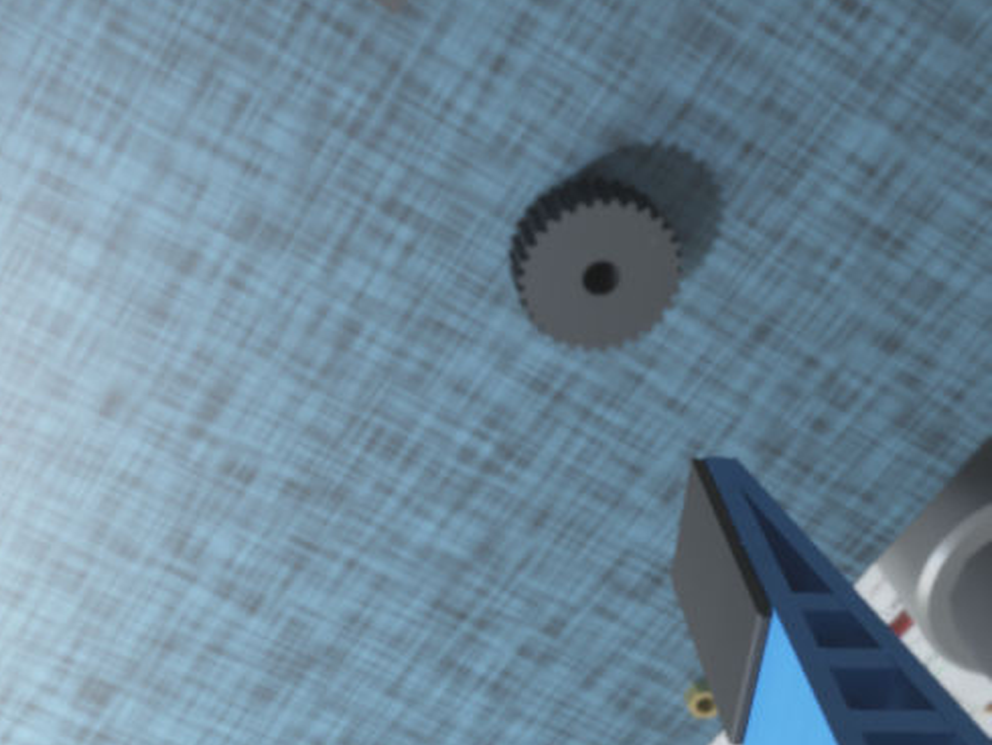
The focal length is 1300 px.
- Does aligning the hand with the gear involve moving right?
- yes
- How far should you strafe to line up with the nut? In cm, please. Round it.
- 15 cm to the right
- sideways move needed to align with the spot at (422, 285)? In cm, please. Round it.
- 3 cm to the right
